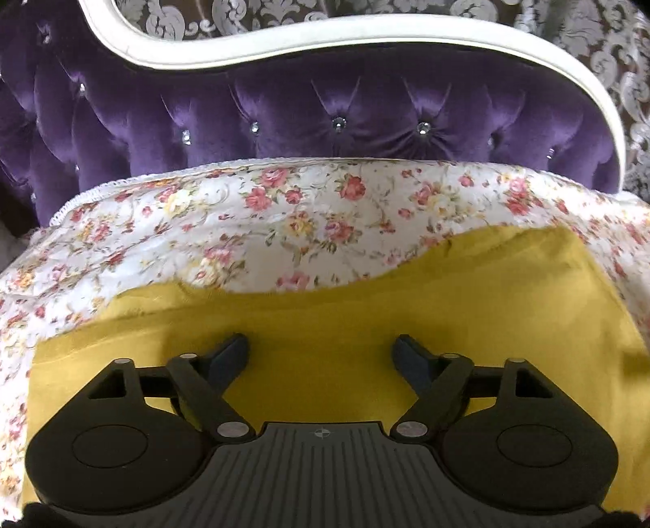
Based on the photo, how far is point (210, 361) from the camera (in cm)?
10.7

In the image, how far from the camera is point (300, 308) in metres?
0.167

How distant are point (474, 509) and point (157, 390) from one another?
0.097 metres

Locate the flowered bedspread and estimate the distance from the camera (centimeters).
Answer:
(252, 219), 24.5 centimeters

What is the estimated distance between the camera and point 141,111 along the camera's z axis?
300 millimetres

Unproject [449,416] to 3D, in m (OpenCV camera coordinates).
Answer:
(0.034, 0.038, 0.068)

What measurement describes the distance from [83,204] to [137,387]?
362mm

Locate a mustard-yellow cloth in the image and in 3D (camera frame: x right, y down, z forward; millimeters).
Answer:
[366, 309], at (25, 21, 166)

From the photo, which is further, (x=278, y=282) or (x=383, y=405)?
(x=278, y=282)

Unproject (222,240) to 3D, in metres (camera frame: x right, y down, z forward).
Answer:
(-0.077, -0.025, 0.227)

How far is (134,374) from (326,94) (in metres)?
0.314

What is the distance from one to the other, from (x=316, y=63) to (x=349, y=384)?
1.032ft

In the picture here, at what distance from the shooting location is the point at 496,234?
21.3 cm

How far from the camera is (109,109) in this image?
0.287 m

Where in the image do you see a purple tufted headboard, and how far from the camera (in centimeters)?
(309, 114), 30.4 centimeters

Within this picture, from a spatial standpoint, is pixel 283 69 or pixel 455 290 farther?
pixel 283 69

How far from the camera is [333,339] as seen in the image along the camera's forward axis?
0.155m

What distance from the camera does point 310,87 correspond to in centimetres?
28.8

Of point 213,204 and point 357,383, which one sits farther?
point 213,204

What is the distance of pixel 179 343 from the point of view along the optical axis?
6.02 inches
